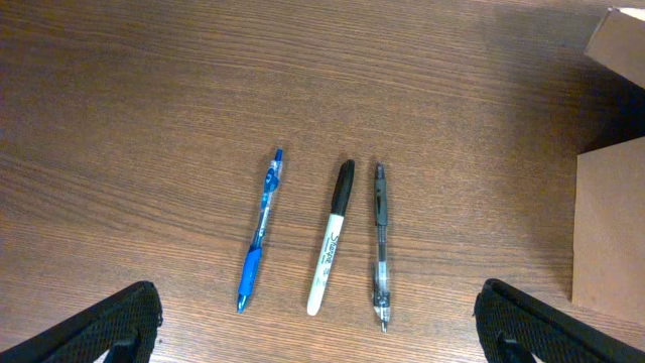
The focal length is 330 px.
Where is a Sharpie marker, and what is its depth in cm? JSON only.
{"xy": [346, 175], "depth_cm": 28.8}
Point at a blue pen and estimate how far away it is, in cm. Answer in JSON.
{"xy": [272, 180], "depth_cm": 28.7}
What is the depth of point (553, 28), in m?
0.32
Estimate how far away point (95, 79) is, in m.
0.31
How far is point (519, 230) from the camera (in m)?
0.29
